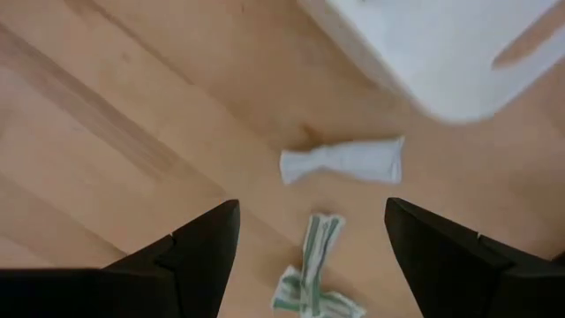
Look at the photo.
> Still short of the white tray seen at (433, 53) after the jaws advance 200 millimeters straight ahead?
No.
> tool tip to the green-and-white striped strip, in tool frame
In mm, please.
13 millimeters to the right, 99 millimeters down, 78 millimeters forward.
> How far in front of the tool tip does the small white packet sit along the gripper's pointing direction, ignoring sideways offset (mm)?
88 millimeters.
> The small white packet — left of the gripper or not?
No.
> What planar nudge makes the fingers point straight at the white tray (mm)?
84 millimeters to the right, 56 millimeters up.
